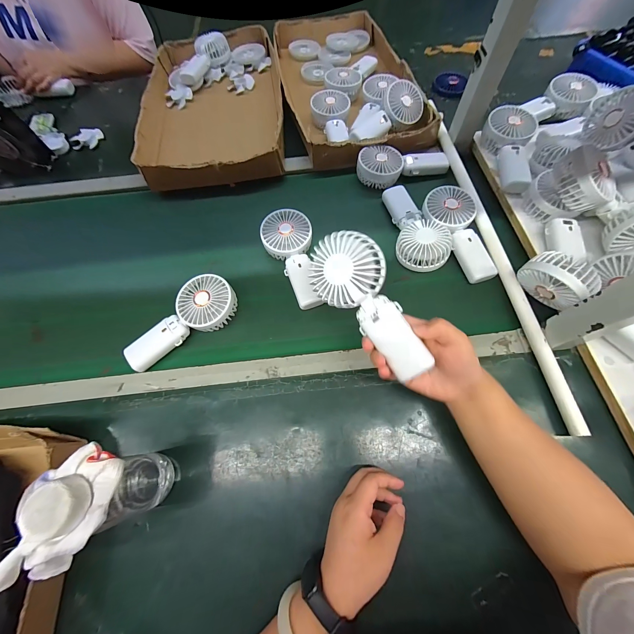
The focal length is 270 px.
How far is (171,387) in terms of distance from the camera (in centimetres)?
40.5

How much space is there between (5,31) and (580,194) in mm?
1342

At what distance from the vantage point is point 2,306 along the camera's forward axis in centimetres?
53.3

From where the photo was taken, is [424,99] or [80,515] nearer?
[80,515]

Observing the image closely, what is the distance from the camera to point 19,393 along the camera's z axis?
15.47 inches

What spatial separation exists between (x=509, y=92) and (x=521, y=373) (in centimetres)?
67.5

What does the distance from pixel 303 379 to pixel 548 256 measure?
37.5 cm

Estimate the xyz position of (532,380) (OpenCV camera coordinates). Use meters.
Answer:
(0.303, 0.089, 0.384)

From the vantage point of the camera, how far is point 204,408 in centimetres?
38.7

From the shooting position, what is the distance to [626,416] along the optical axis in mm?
341

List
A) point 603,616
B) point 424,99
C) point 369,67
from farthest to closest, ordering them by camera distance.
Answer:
point 369,67, point 424,99, point 603,616

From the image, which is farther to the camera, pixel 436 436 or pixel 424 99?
pixel 424 99

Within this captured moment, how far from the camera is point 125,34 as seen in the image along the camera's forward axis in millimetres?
749

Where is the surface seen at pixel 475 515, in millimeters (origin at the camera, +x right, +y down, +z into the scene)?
(190, 237, 327)

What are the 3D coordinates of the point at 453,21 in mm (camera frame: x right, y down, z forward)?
(904, -1965, 1817)

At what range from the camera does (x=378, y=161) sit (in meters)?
0.525

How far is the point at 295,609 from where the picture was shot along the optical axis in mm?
267

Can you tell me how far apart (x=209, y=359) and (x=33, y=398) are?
25.2 centimetres

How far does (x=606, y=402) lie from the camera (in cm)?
36.4

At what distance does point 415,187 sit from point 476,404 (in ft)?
1.401

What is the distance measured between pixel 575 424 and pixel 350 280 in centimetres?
34.1

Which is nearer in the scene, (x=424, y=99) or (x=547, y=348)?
(x=547, y=348)

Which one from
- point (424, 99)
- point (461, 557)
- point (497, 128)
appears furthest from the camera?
point (424, 99)
